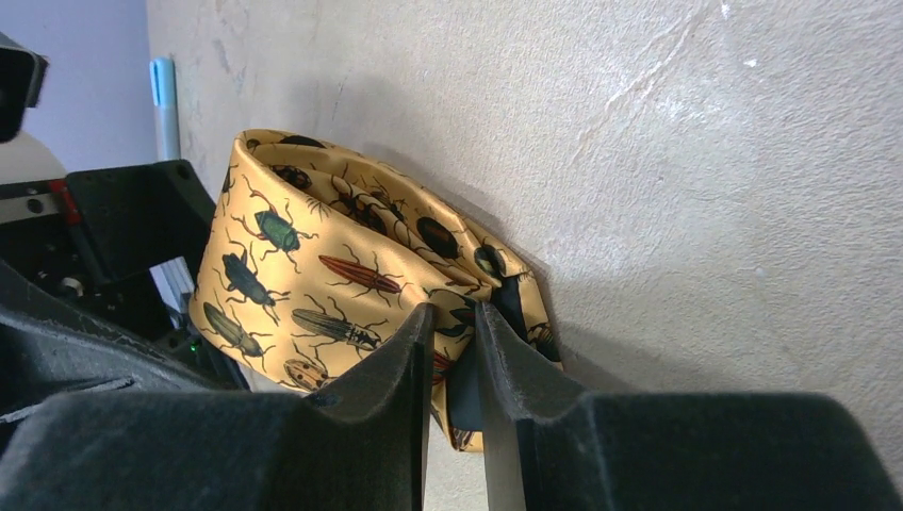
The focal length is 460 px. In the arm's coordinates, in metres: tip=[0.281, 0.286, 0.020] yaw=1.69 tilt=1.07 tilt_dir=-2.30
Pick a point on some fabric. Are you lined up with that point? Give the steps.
Fabric: at (340, 247)
Where the gripper would land if lowered straight down: (479, 304)
Offset right in the image ≈ -0.015 m
Offset up in the image ≈ 0.022 m
Image right, in the arm's axes = (cos(yaw), sin(yaw)) = (cos(1.69), sin(1.69)) = (-0.119, 0.993)
Image up, in the arm's axes = (-sin(yaw), cos(yaw)) = (-0.993, -0.119)
Move = offset right × image right + offset up × image up = -0.015 × (-0.119, 0.993) + 0.022 × (-0.993, -0.119) = (-0.020, -0.018) m
Goal = tip + move = (0.281, 0.286) + (-0.020, -0.018) = (0.261, 0.268) m
Length of the move = √((-0.020)² + (-0.018)²) = 0.027 m
Lined up (within 0.02 m)? 0.027 ≥ 0.02, so no
